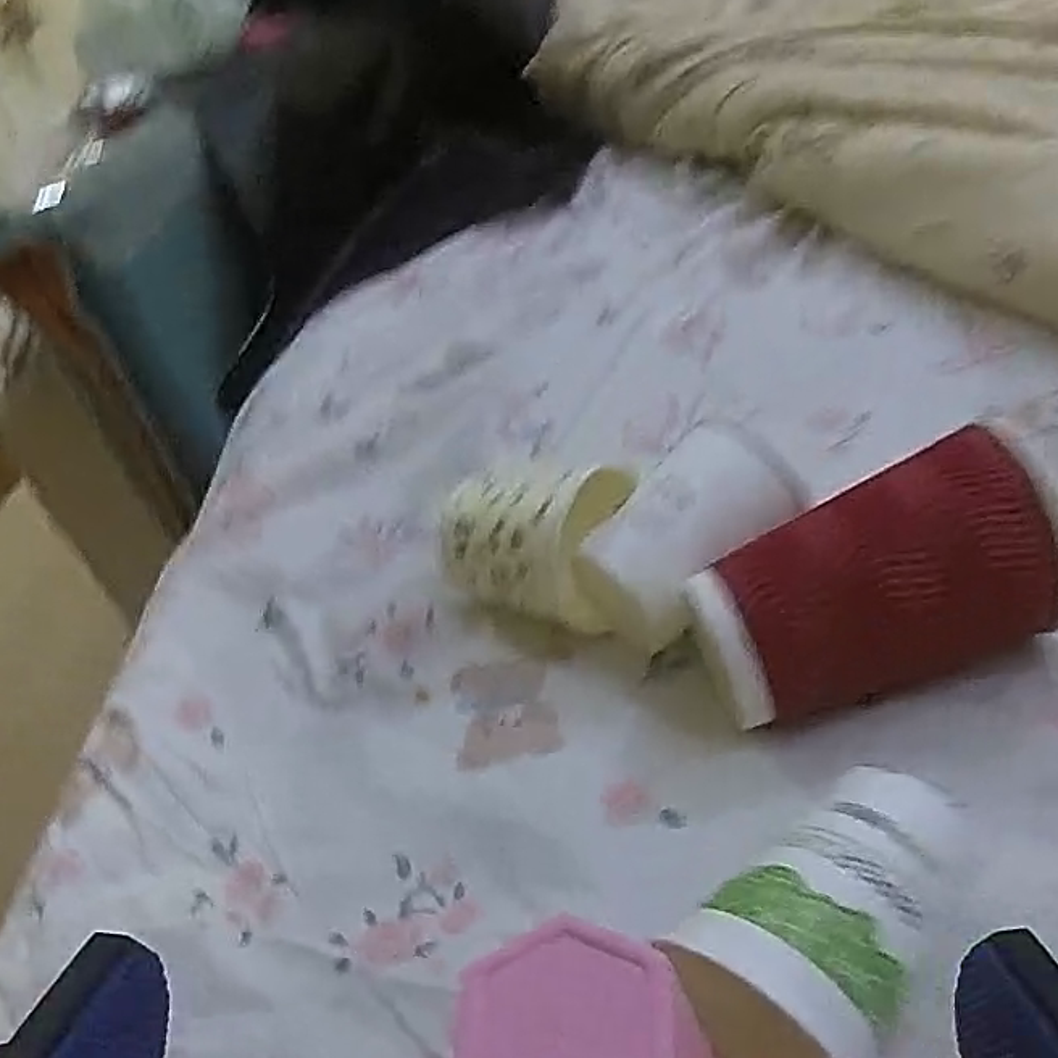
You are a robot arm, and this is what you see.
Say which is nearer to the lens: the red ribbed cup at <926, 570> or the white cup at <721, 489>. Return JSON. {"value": "red ribbed cup"}
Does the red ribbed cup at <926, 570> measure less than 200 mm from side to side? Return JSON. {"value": true}
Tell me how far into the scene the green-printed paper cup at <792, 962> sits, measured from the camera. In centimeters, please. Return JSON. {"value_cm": 22.9}
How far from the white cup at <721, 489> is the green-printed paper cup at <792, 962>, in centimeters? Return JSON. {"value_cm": 20.0}
